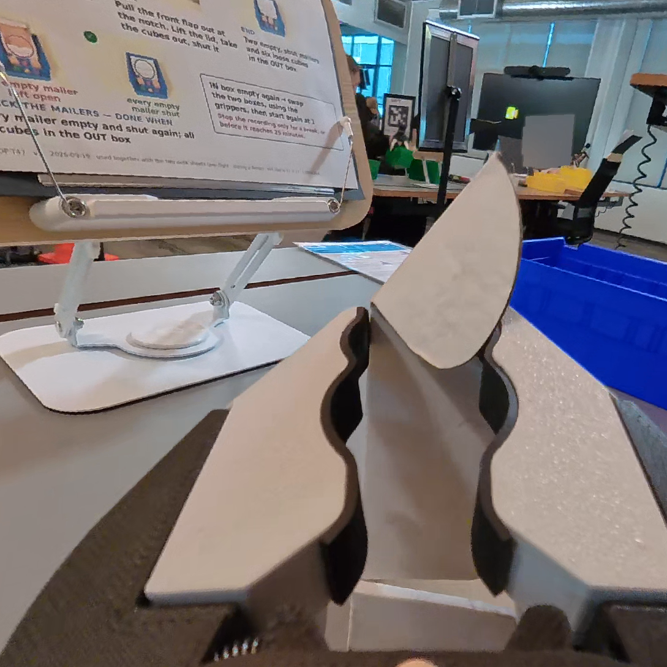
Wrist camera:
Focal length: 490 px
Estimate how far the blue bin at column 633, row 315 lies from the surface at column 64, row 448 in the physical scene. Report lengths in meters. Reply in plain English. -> Straight line: 0.452 metres.
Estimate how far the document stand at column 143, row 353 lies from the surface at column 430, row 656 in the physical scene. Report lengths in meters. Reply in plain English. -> Straight line: 0.431 metres.
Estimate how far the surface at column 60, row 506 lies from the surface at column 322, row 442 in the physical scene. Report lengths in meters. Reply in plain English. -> Straight line: 0.254 metres.
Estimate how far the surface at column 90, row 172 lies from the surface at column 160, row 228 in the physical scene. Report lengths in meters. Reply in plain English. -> Straight line: 0.048 metres.
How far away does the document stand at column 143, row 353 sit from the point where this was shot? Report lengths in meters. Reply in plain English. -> It's about 0.449 metres away.
